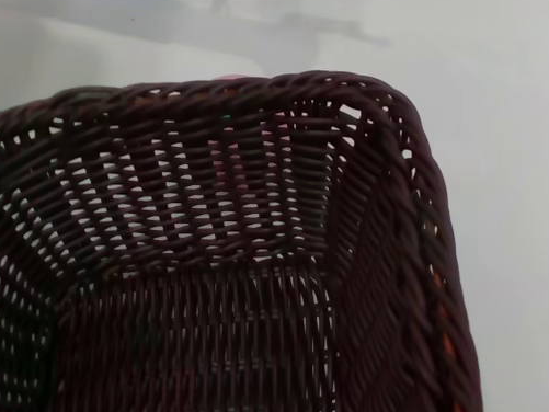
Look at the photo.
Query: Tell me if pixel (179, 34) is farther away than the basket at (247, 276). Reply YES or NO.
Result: YES
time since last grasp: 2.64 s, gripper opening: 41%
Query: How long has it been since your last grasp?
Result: 2.64 seconds
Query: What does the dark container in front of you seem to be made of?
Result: It seems to be made of wicker or wicker-like plastic strands.
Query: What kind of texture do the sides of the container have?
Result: An open woven texture with small gaps
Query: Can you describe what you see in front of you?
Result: I'm looking down into a dark brown woven basket that fills much of the view and seems to be empty in the part I can see. It stands on a plain, pale surface. Small bits of pink and orange show just past its rim and through its gaps.
